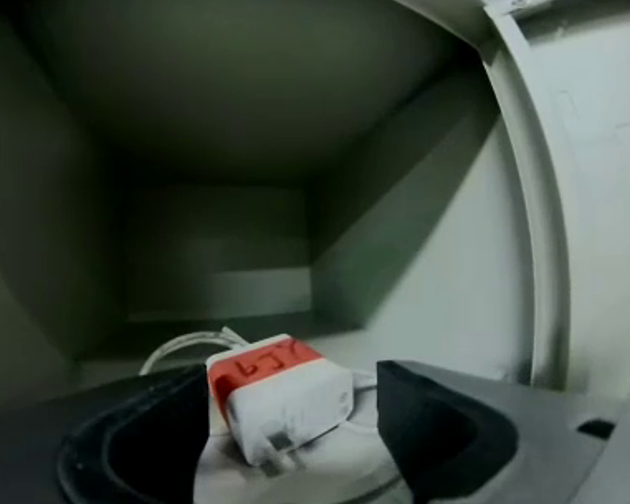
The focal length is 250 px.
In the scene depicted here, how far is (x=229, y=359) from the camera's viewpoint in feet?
0.35

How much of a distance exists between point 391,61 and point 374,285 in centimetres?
23.1

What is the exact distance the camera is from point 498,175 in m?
0.15

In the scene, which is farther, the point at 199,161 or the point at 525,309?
the point at 199,161

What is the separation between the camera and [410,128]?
0.22m

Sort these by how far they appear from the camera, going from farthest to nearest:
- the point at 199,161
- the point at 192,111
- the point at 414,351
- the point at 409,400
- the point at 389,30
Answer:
the point at 199,161 > the point at 414,351 > the point at 192,111 > the point at 389,30 > the point at 409,400

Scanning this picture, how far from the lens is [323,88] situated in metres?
0.18

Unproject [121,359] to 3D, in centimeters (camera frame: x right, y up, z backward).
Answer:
(-18.8, -10.7, -19.5)

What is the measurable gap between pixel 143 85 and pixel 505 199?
0.27 meters

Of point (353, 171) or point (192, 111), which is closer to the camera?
point (192, 111)

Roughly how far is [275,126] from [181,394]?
0.811ft

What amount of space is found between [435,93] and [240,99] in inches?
6.71

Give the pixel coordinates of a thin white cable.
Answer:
(192,336)

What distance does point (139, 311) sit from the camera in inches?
13.57

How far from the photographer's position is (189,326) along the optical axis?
339mm

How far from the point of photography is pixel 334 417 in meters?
0.10

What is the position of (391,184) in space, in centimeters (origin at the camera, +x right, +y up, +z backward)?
(8.3, 7.3, -26.1)

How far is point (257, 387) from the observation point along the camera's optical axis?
0.312ft
